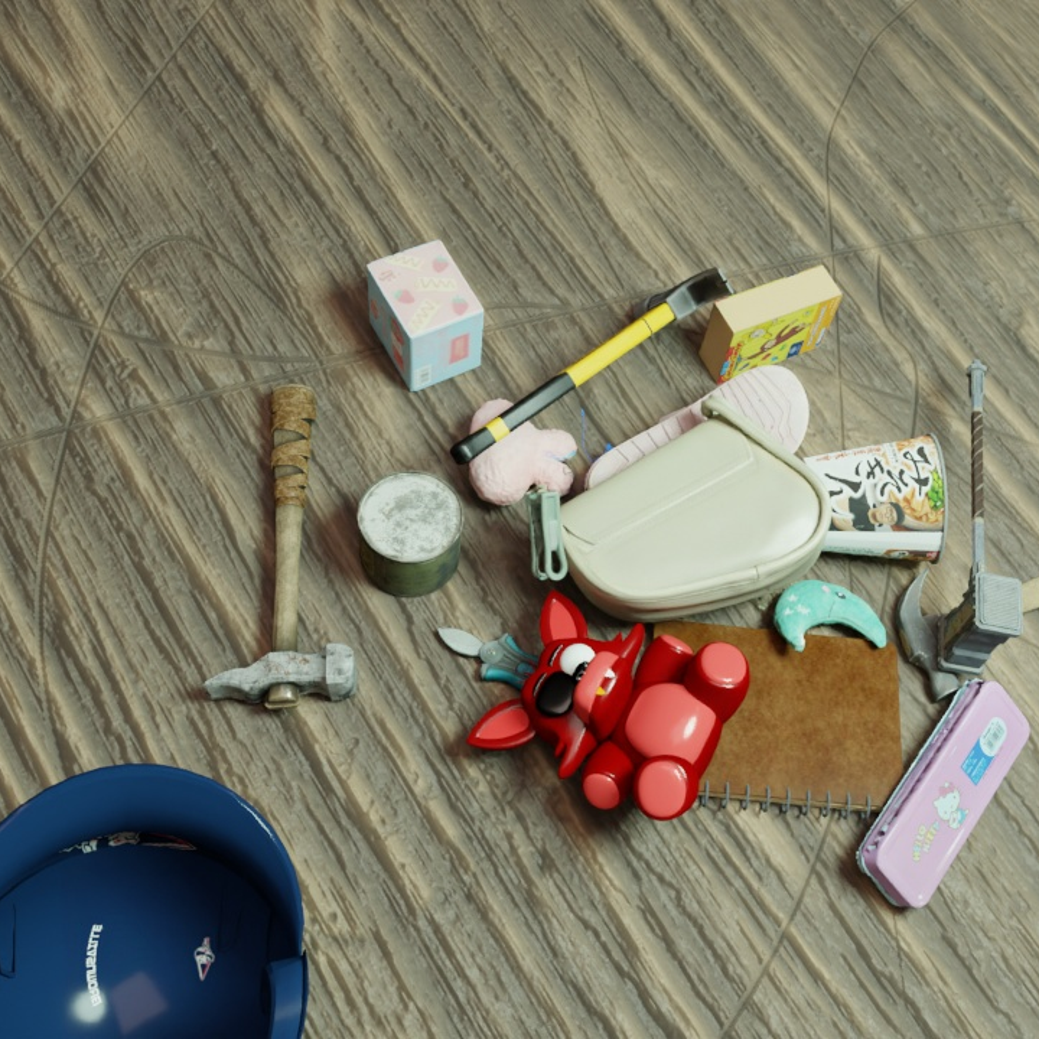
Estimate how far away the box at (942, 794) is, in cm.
114.9
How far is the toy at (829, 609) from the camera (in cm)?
121.3
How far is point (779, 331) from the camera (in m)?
1.313
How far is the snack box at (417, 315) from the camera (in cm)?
126.7
